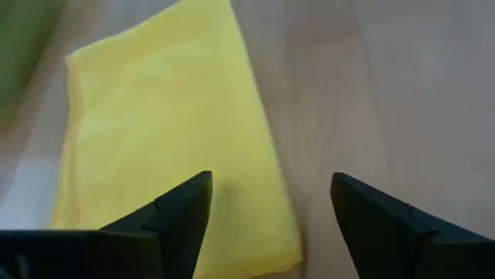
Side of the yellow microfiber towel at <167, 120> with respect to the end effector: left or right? left
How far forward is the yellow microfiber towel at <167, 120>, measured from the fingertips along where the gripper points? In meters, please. 0.061 meters
